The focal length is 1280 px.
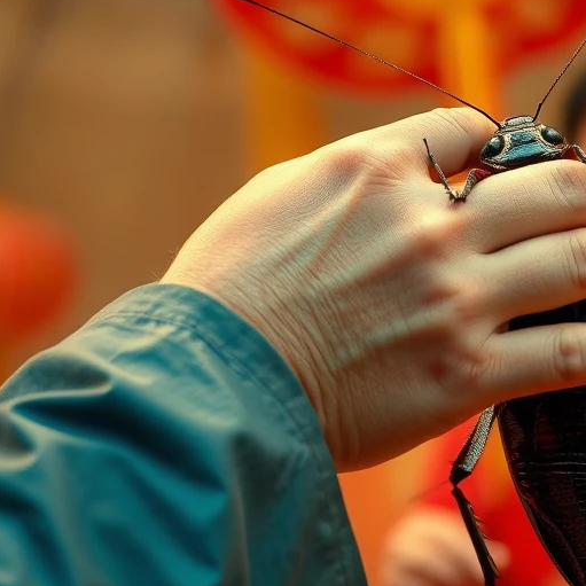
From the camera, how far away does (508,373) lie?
54 cm

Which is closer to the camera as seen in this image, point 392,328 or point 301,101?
point 392,328

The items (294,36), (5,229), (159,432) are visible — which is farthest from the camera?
(5,229)

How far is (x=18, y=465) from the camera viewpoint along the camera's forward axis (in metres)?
0.47

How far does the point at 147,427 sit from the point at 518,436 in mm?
190

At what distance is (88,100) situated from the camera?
495 cm

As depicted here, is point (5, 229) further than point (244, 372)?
Yes

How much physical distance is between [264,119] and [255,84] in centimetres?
11

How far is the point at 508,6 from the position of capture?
2.03m

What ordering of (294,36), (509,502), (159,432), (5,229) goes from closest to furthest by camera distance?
(159,432)
(509,502)
(294,36)
(5,229)

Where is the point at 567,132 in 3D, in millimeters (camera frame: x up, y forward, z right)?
(216, 1694, 368)

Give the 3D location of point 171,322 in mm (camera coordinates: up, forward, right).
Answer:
(-12, 520, -49)

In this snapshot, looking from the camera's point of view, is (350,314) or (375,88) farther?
(375,88)

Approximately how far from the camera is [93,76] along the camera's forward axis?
4936mm

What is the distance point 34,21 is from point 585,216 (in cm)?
454

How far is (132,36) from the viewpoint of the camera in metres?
4.92

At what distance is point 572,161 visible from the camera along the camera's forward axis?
568 mm

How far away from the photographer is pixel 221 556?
1.53 feet

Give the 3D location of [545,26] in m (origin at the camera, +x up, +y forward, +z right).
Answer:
(0.44, 2.10, 0.42)

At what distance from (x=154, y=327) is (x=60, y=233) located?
290 centimetres

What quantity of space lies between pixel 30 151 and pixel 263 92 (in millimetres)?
1761

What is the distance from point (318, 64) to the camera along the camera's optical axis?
215cm

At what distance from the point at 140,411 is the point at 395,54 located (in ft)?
5.59
